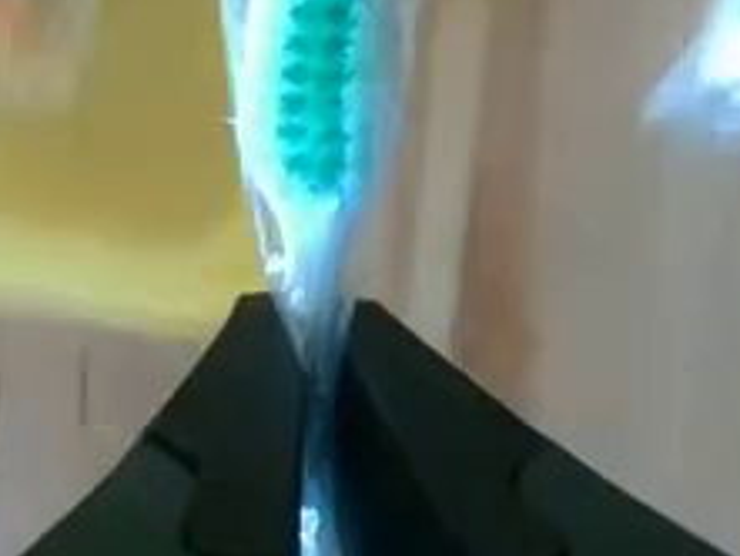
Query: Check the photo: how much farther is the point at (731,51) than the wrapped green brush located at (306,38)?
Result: Approximately 11.7 centimetres.
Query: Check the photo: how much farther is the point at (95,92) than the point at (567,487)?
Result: Approximately 11.8 centimetres.
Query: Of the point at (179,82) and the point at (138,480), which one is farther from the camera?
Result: The point at (179,82).
